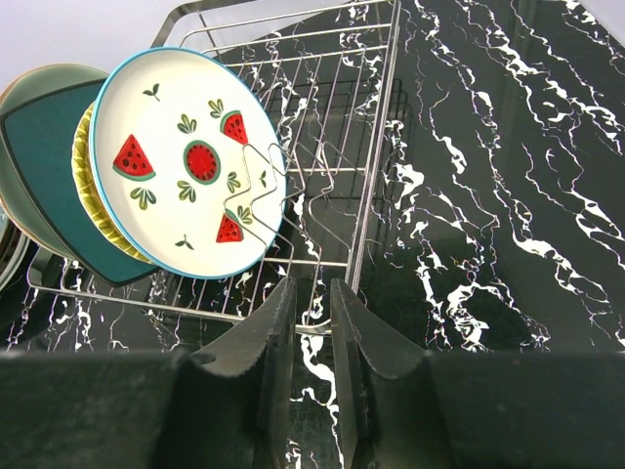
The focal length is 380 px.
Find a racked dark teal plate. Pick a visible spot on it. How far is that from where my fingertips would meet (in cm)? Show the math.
Where the fingertips would meet: pixel (311, 288), depth ≈ 14.9 cm
Racked dark teal plate: pixel (40, 127), depth ≈ 32.2 cm
Ahead = object depth − fingertip depth = 32.2 − 14.9 = 17.3 cm
Right of the fingertips ≈ -23.3 cm
Down from the fingertips ≈ -11.4 cm
Distance = √(ahead² + right² + down²) = √(17.3² + (-23.3)² + (-11.4)²) = 31.2 cm
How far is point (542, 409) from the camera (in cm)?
3.1
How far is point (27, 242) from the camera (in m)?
0.51
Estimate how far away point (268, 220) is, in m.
0.41
